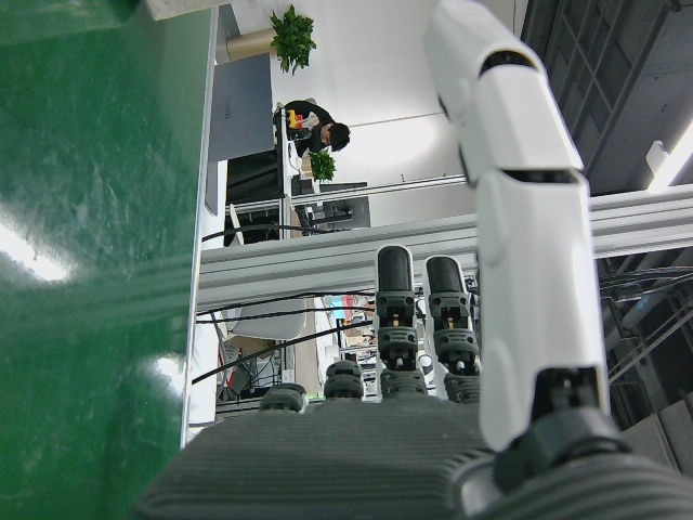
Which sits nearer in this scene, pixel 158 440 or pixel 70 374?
pixel 70 374

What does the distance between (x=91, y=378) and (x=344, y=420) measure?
0.463ft

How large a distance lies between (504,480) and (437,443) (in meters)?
0.016

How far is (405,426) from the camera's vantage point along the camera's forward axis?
117 mm

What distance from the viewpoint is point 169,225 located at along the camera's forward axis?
0.327m

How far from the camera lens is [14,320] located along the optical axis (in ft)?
0.540

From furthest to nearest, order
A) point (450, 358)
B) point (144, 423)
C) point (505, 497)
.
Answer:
point (144, 423), point (450, 358), point (505, 497)

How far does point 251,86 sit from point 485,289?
124.3 centimetres

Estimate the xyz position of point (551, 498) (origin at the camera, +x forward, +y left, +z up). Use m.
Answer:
(0.086, -0.035, -0.041)

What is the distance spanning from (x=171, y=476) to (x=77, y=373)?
12.2 centimetres

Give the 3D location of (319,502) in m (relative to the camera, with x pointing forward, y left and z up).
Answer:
(0.096, 0.005, -0.046)

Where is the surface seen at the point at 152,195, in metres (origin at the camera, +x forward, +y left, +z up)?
(0.300, 0.117, 0.041)

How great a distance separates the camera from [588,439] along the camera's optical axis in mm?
91

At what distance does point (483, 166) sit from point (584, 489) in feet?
0.221

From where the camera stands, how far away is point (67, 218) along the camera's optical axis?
8.01 inches

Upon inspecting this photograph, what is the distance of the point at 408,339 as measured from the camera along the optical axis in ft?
0.738

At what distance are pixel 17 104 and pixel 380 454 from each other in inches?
6.86

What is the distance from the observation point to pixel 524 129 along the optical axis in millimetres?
111

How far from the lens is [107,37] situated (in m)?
0.261

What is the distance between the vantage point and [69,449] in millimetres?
191

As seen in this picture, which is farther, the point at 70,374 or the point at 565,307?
the point at 70,374

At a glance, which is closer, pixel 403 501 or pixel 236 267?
pixel 403 501

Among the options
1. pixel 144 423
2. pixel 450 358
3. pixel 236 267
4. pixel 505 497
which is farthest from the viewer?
pixel 236 267
